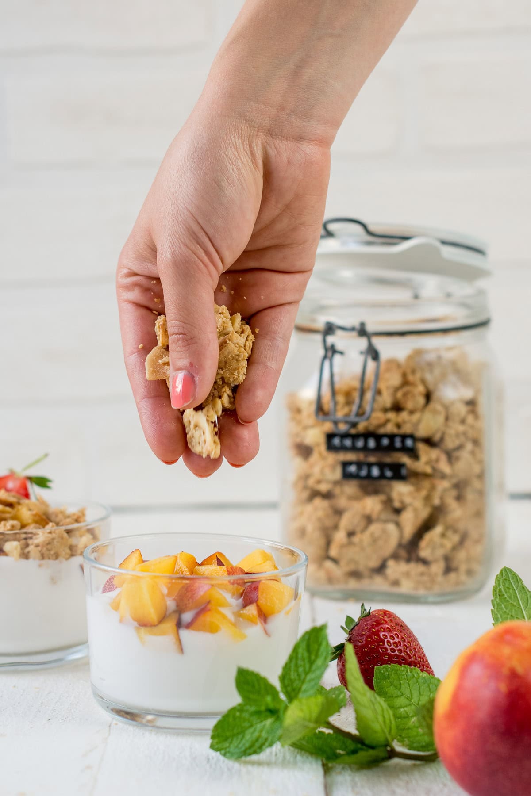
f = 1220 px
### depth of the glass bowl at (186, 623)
Approximately 48.9 centimeters.

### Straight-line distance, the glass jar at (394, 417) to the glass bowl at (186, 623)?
Approximately 22.7 centimeters.

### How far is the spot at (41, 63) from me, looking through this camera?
Approximately 91.5 centimeters.

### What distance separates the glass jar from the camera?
Approximately 67.6 centimeters.

